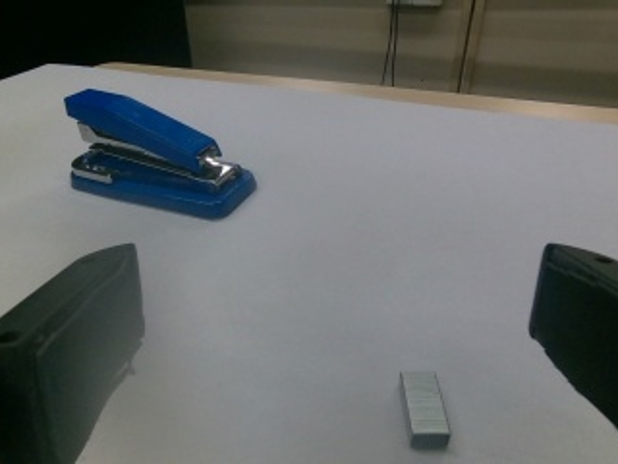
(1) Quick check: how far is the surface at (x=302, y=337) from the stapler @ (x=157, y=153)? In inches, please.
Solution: 6.2 inches
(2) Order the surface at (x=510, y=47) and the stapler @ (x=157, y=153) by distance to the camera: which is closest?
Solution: The stapler @ (x=157, y=153)
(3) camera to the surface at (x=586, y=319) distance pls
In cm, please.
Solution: 7.2 centimeters
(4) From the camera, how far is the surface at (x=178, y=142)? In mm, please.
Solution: 253 millimeters
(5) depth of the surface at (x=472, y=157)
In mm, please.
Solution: 301 millimeters
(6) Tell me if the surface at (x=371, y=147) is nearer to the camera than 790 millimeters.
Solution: Yes
